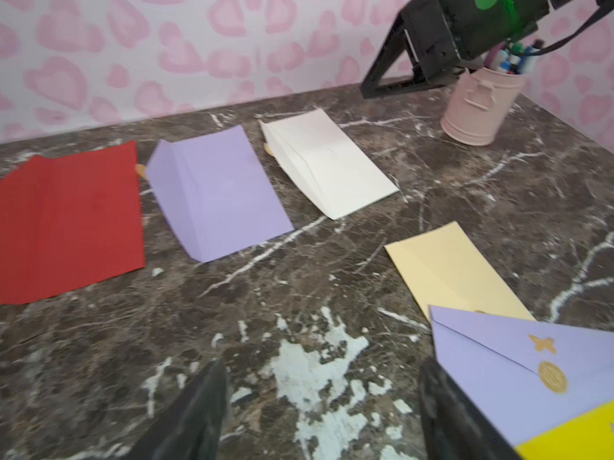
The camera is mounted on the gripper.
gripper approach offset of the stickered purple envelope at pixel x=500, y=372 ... 0.115 metres
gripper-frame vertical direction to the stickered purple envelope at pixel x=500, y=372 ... down
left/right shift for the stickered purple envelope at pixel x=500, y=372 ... 0.167 metres to the right
